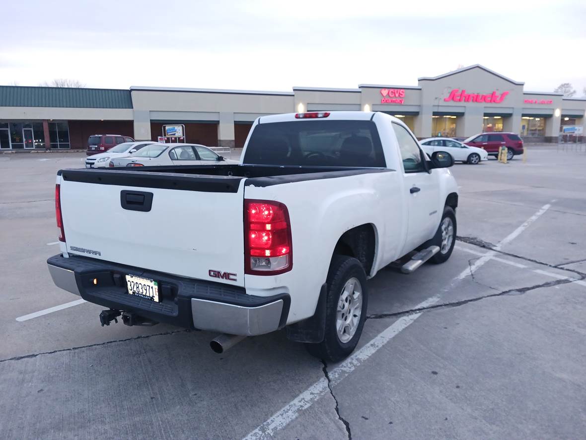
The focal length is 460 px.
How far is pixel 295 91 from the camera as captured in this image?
4694 cm

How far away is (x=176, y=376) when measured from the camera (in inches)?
142

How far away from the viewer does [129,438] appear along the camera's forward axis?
112 inches

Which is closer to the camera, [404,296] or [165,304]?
[165,304]

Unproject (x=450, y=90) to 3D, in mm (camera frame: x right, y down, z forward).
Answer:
(17236, -14214, 50625)

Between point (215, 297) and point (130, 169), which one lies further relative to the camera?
point (130, 169)

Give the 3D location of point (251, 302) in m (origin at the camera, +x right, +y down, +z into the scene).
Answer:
(-0.26, 0.51, 2.84)

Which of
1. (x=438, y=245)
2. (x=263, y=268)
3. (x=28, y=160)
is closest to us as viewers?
(x=263, y=268)

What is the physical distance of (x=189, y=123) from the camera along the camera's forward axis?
47312mm

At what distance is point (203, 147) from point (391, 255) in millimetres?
13931

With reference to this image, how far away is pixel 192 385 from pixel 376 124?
296 centimetres

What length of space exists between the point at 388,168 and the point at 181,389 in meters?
2.71

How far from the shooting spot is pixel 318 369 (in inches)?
146

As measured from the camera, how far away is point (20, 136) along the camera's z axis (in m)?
45.2

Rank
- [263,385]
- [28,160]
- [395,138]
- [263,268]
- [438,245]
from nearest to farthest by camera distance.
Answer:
[263,268], [263,385], [395,138], [438,245], [28,160]

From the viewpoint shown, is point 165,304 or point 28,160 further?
point 28,160

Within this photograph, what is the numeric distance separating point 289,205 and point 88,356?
2.34 meters

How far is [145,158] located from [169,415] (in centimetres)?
1381

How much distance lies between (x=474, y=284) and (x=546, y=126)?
63114 millimetres

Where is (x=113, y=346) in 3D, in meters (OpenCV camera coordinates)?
(-1.60, 1.12, 4.11)

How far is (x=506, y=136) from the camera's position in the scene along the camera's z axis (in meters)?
30.9

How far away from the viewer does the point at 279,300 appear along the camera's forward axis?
2924 millimetres

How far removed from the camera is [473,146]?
101 ft
